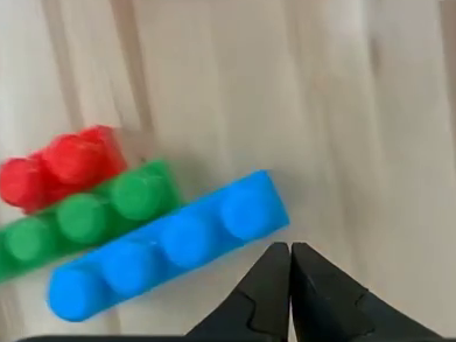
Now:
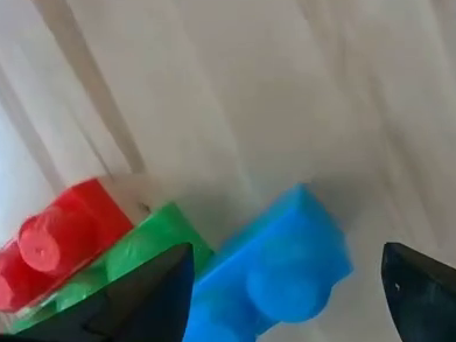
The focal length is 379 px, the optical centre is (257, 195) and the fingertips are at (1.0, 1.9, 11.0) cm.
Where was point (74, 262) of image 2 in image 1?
[86, 180]
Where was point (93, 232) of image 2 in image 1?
[103, 164]
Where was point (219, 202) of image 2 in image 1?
[200, 166]
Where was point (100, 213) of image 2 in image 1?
[112, 151]
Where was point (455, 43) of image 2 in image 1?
[383, 102]
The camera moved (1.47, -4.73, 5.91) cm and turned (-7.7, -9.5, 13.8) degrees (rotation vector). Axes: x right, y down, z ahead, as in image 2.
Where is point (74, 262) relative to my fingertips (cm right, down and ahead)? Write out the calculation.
Same point in image 1: (86, 180)
Lens distortion: small
Without the rotation = (86, 180) rotated by (7.7, 9.5, -13.8) degrees = (151, 163)
Disparity in y = 163 - 262 = -99 px
Pixels from centre = 163 - 195 = -32 px
Depth = (focal length × move down - pixels from centre × move ahead) / disparity = (379 × (-4.73) - (-32) × 5.91) / (-99) = (-1792.67 - (-189.12)) / (-99) = -1603.55 / (-99) = 16.2 cm
Right of the camera = (x - centre x) × depth / focal length = (74 - 257) × 16.2 / 379 = -7.8 cm
Down from the camera = (y - centre y) × depth / focal length = (262 - 195) × 16.2 / 379 = 2.9 cm
From the fingertips = (right, down, depth) - fingertips = (-7.8, 2.9, 16.2) - (1.0, 1.9, 11.0) = (-8.8, 1.0, 5.2) cm
Is that point where the fingertips would close? no
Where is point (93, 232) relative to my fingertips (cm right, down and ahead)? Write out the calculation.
Same point in image 1: (103, 164)
Lens distortion: small
Without the rotation = (103, 164) rotated by (7.7, 9.5, -13.8) degrees = (161, 144)
Disparity in y = 144 - 232 = -88 px
Pixels from centre = 144 - 195 = -51 px
Depth = (focal length × move down - pixels from centre × move ahead) / disparity = (379 × (-4.73) - (-51) × 5.91) / (-88) = (-1792.67 - (-301.41)) / (-88) = -1491.26 / (-88) = 16.9 cm
Right of the camera = (x - centre x) × depth / focal length = (93 - 257) × 16.9 / 379 = -7.3 cm
Down from the camera = (y - centre y) × depth / focal length = (232 - 195) × 16.9 / 379 = 1.6 cm
From the fingertips = (right, down, depth) - fingertips = (-7.3, 1.6, 16.9) - (1.0, 1.9, 11.0) = (-8.3, -0.3, 5.9) cm
Is that point where the fingertips would close? no
